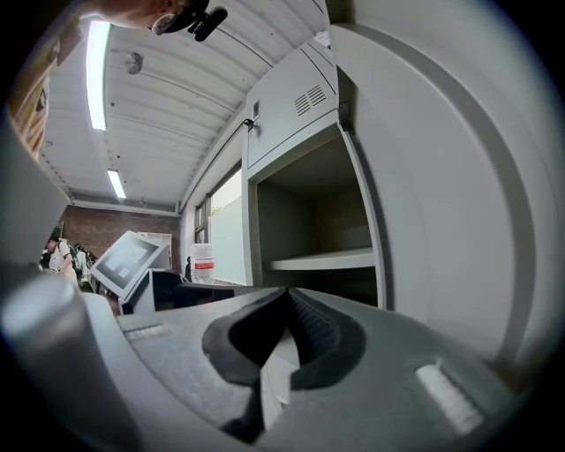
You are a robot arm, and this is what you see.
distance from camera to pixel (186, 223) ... 3244 millimetres
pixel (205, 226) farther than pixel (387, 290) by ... 2811 millimetres
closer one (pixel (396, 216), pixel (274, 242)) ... pixel (396, 216)
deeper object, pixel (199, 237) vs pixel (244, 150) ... pixel (199, 237)
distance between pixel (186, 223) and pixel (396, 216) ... 4229 millimetres
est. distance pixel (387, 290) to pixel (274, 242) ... 304 millimetres
